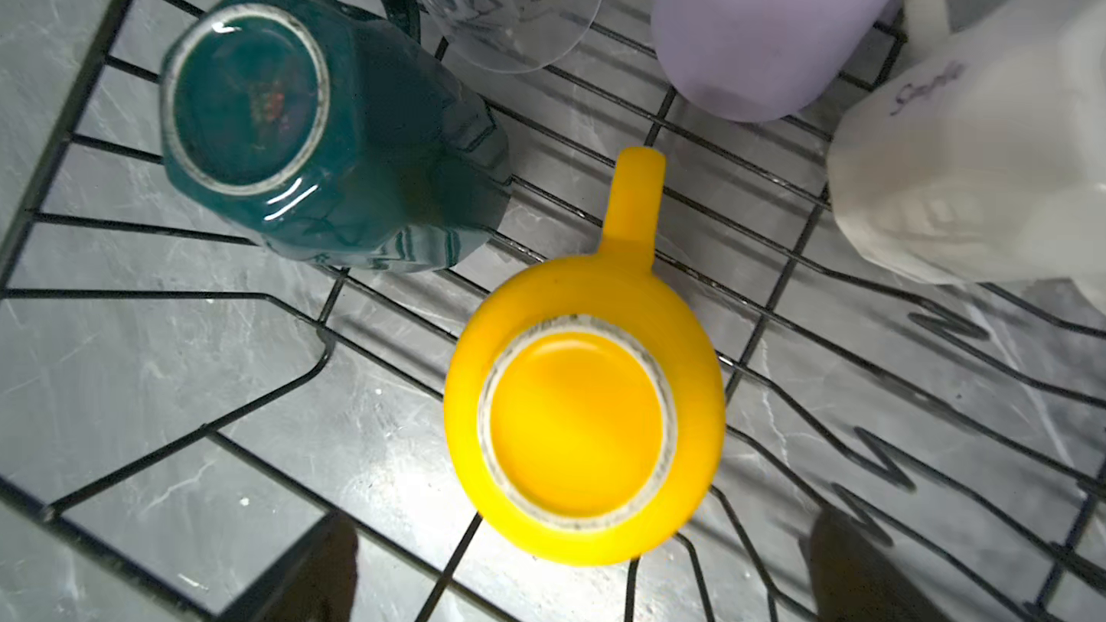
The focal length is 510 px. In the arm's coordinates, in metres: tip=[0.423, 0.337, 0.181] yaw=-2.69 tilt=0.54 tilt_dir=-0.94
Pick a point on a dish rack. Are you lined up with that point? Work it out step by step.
Dish rack: at (947, 320)
Spot straight below the gripper: (584, 469)
Offset right in the image ≈ 0.157 m
Offset up in the image ≈ 0.030 m
Image right, in the arm's axes = (cos(yaw), sin(yaw)) = (cos(-2.69), sin(-2.69)) = (-0.900, -0.436)
Image up, in the arm's axes = (-sin(yaw), cos(yaw)) = (0.436, -0.900)
Move = offset right · image right + offset up · image up = 0.157 · (-0.900, -0.436) + 0.030 · (0.436, -0.900) = (-0.128, -0.095) m
Target = tip + move = (0.423, 0.337) + (-0.128, -0.095) = (0.295, 0.242) m
Distance to move = √((-0.128)² + (-0.095)²) = 0.159 m
Lined up (within 0.02 m)? 0.159 ≥ 0.02, so no
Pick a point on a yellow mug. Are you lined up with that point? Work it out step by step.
Yellow mug: at (585, 397)
Spot straight below the gripper: (584, 469)
Offset right in the image ≈ 0.000 m
Offset up in the image ≈ 0.017 m
Image right, in the arm's axes = (cos(yaw), sin(yaw)) = (cos(-2.69), sin(-2.69)) = (-0.900, -0.436)
Image up, in the arm's axes = (-sin(yaw), cos(yaw)) = (0.436, -0.900)
Move = offset right · image right + offset up · image up = 0.000 · (-0.900, -0.436) + 0.017 · (0.436, -0.900) = (0.007, -0.015) m
Target = tip + move = (0.423, 0.337) + (0.007, -0.015) = (0.430, 0.322) m
Distance to move = √(0.007² + (-0.015)²) = 0.017 m
Lined up (within 0.02 m)? 0.017 < 0.02, so yes
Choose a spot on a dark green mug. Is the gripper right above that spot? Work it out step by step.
Dark green mug: at (330, 138)
Spot straight below the gripper: (584, 469)
Offset right in the image ≈ -0.062 m
Offset up in the image ≈ 0.078 m
Image right, in the arm's axes = (cos(yaw), sin(yaw)) = (cos(-2.69), sin(-2.69)) = (-0.900, -0.436)
Image up, in the arm's axes = (-sin(yaw), cos(yaw)) = (0.436, -0.900)
Move = offset right · image right + offset up · image up = -0.062 · (-0.900, -0.436) + 0.078 · (0.436, -0.900) = (0.090, -0.043) m
Target = tip + move = (0.423, 0.337) + (0.090, -0.043) = (0.513, 0.294) m
Distance to move = √(0.090² + (-0.043)²) = 0.100 m
Lined up (within 0.02 m)? 0.100 ≥ 0.02, so no
